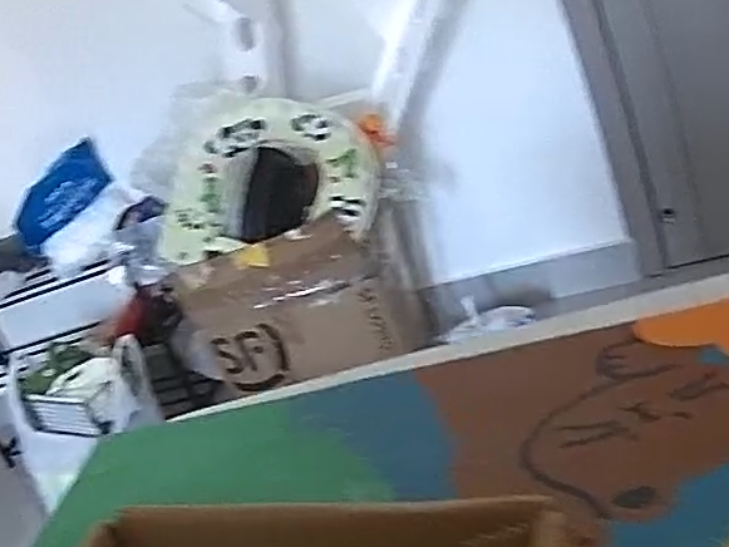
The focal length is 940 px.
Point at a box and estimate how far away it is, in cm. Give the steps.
Pixel: (309, 304)
Endpoints: (206, 342), (399, 272)
Apparent size = sqrt((399 - 206)**2 + (342 - 272)**2) = 205 px
Physical size ~ 40.4 cm
Distance = focal length * physical size / apparent size = 940 * 40.4 / 205 = 185.2 cm
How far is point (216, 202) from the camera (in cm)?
167.4
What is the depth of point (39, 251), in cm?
206.4
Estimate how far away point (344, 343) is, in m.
1.812
